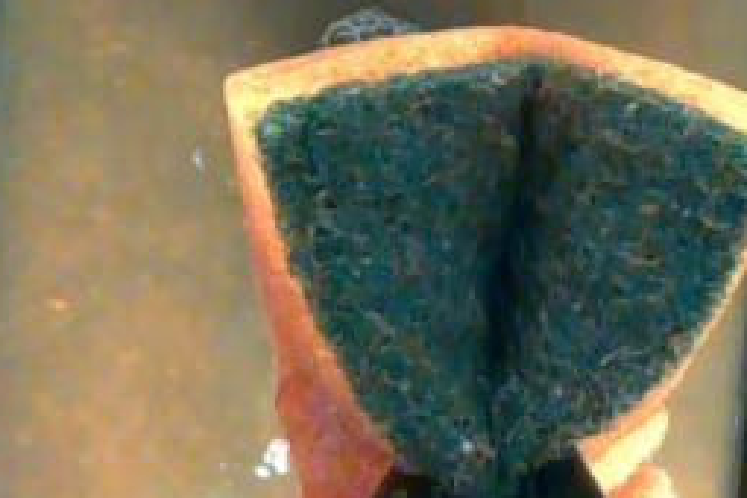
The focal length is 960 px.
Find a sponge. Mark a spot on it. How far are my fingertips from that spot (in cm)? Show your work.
Where the fingertips would meet: at (475, 486), depth: about 9.5 cm
Sponge: at (514, 186), depth: about 8.8 cm
Ahead = object depth - fingertip depth = 8.8 - 9.5 = -0.7 cm
Right of the fingertips: about 0.4 cm
Down from the fingertips: about -3.0 cm
Distance = sqrt(ahead^2 + right^2 + down^2) = sqrt((-0.7)^2 + 0.4^2 + (-3.0)^2) = 3.1 cm
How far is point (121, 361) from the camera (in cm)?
20.5
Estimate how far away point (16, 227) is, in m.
0.202
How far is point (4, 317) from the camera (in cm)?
20.2
